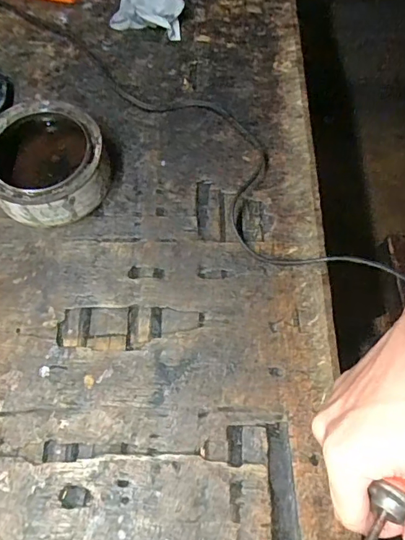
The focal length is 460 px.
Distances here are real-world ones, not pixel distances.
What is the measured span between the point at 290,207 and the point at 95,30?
29.4 cm

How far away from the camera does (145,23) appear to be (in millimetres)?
478

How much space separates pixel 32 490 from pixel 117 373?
0.319 ft

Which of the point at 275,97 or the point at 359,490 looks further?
the point at 275,97

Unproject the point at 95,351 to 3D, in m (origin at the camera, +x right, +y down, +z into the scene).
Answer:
(-0.085, 0.064, 0.361)

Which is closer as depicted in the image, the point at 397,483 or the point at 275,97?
the point at 397,483

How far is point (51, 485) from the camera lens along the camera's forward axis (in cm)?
32.2

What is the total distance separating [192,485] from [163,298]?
5.58 inches

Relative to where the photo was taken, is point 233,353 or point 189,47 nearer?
point 233,353

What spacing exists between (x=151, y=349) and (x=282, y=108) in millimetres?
270

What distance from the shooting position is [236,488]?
323 mm

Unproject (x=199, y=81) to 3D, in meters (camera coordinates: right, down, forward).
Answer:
(-0.004, -0.193, 0.466)

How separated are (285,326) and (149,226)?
0.473 feet

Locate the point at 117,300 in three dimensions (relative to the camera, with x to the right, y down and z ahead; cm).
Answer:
(-7.0, 2.5, 37.6)

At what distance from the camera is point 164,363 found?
0.356 meters

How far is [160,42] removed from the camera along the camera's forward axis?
484mm

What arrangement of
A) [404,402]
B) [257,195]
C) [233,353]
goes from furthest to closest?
[257,195], [233,353], [404,402]

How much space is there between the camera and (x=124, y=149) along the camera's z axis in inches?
17.09

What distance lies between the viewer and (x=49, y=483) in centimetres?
32.3

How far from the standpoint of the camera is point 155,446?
1.093ft

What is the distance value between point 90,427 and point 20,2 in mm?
461

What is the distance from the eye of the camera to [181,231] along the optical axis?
0.400 metres

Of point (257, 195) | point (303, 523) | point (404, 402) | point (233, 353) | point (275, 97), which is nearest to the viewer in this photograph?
point (404, 402)
